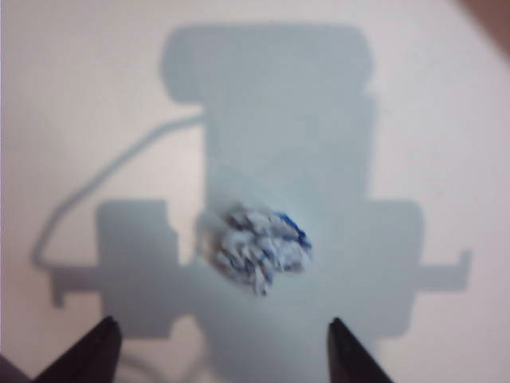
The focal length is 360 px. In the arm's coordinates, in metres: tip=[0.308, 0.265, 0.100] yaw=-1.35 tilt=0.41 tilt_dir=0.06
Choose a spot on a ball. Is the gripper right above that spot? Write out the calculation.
Ball: at (260, 246)
Where the gripper would land: (230, 260)
Gap right in the picture ≈ 0.012 m
Gap up in the picture ≈ 0.005 m
Picture right, in the arm's axes = (cos(yaw), sin(yaw)) = (cos(-1.35), sin(-1.35)) = (0.219, -0.976)
Picture up, in the arm's axes = (-sin(yaw), cos(yaw)) = (0.976, 0.219)
Move = gap right × picture right + gap up × picture up = 0.012 × (0.219, -0.976) + 0.005 × (0.976, 0.219) = (0.008, -0.011) m
New position = tip + move = (0.308, 0.265) + (0.008, -0.011) = (0.316, 0.254) m
Distance to move = √(0.008² + (-0.011)²) = 0.014 m
Lined up (within 0.02 m)? 0.014 < 0.02, so yes
